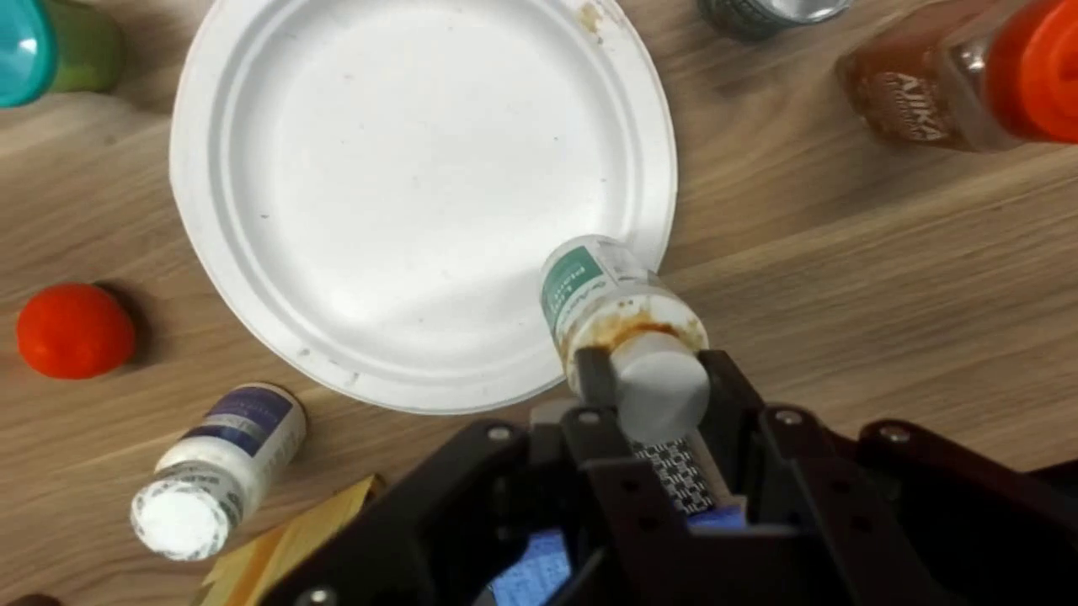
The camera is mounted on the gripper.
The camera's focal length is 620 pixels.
(1) Judging by the image, how wide do you think the white bottle at [219, 468] is, in cm? Digits only.
Solution: 4.4
(2) What is the distance between the white bottle at [219, 468] and the white plate at [417, 137], measured point to point, in cm? Digits only.
Solution: 16.6
